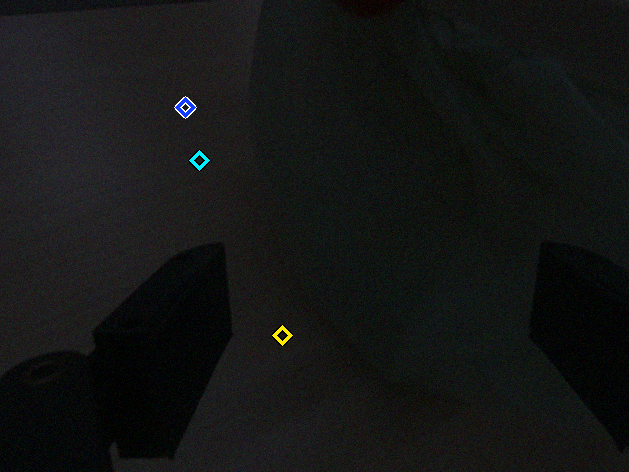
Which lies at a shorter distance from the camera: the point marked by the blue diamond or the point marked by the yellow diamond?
The point marked by the yellow diamond, I think.
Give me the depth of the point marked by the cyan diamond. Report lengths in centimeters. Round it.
27 cm.
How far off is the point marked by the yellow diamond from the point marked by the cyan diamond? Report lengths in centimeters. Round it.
That's roughly 13 cm.
